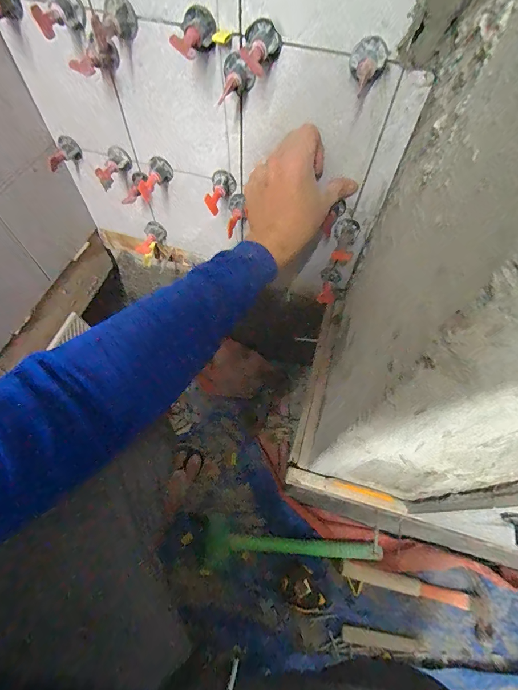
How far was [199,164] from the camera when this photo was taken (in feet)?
1.384

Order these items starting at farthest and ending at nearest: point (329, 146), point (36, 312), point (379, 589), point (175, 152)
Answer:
point (379, 589) > point (36, 312) > point (175, 152) > point (329, 146)

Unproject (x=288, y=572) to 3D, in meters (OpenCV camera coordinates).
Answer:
(0.061, 0.464, 0.658)

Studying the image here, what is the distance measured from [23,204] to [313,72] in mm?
450

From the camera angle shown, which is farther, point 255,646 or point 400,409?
point 255,646

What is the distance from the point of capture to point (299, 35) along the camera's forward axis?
28.6 centimetres

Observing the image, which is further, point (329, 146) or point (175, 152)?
point (175, 152)

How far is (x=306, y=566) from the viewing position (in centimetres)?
66.2

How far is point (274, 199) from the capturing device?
334 millimetres

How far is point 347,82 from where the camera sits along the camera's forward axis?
30.7cm

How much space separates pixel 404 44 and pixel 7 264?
1.705ft

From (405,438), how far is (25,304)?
0.563m

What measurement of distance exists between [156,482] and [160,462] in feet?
0.144

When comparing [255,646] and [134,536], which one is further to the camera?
[134,536]

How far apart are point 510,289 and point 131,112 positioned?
0.465m

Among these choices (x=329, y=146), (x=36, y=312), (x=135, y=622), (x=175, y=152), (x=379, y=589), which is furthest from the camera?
(x=379, y=589)

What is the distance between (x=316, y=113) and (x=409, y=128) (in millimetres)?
95

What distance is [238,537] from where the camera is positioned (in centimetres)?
68.9

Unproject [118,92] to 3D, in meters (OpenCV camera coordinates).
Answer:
(-0.165, -0.297, 0.379)

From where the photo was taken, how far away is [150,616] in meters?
0.605

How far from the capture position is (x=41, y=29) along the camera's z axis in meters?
0.302

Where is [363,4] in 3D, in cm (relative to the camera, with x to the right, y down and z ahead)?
(8.5, -27.6, 26.1)

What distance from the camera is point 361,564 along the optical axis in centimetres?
66.3
